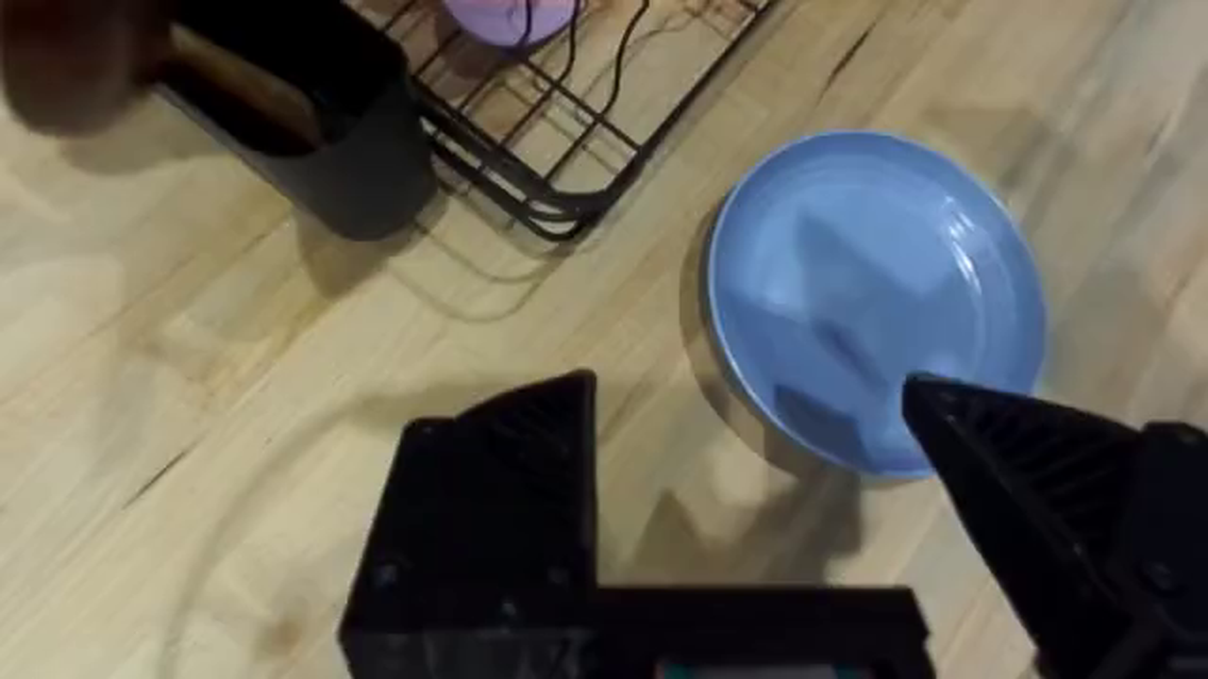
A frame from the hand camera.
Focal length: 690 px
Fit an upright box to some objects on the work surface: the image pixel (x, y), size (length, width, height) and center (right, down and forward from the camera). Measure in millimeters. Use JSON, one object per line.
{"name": "blue plate", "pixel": [842, 266], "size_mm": [171, 164, 20], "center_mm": [135, -24, 352]}

